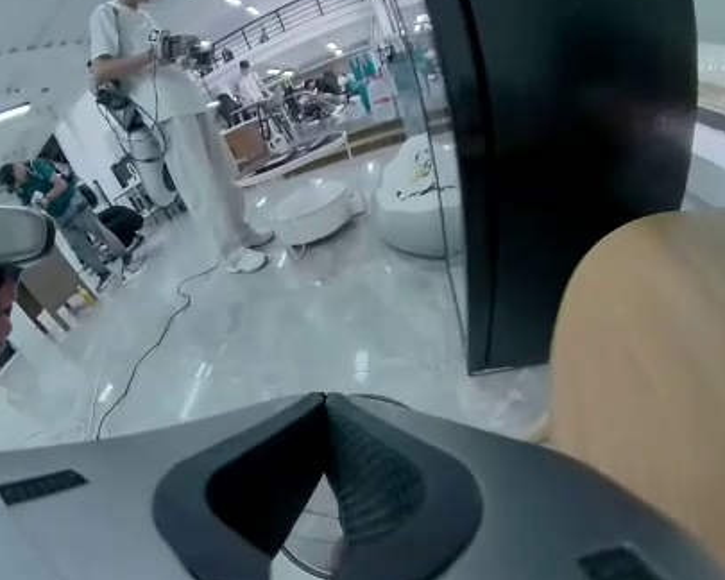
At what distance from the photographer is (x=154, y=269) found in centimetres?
186.7

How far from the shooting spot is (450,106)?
0.877ft

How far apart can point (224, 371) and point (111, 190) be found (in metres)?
5.013

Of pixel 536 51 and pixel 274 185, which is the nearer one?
pixel 536 51

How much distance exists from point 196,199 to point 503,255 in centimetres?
126.8

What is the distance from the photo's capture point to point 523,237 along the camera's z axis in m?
0.364

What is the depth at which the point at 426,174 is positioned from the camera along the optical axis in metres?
1.218

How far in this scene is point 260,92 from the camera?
11.584 feet

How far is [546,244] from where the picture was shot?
0.366m

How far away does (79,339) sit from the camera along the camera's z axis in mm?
1364

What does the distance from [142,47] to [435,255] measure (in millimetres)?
1510

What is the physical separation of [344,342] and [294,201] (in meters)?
0.885

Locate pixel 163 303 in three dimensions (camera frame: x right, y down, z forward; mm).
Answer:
(-1170, 98, 1363)

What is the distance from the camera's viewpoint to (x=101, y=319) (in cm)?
149.4

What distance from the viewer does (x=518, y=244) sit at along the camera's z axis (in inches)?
14.66

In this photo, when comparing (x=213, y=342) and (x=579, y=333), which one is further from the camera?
(x=213, y=342)

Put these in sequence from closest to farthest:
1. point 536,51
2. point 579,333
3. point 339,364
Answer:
point 579,333
point 536,51
point 339,364

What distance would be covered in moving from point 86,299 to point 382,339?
2.777 meters

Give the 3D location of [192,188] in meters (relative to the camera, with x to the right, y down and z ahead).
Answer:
(-0.778, -0.463, 1.051)

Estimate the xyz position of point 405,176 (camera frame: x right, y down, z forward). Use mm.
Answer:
(214, -540, 1237)

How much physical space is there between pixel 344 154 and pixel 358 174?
732 millimetres

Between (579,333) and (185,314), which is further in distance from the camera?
(185,314)

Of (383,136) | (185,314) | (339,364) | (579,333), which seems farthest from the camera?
(383,136)
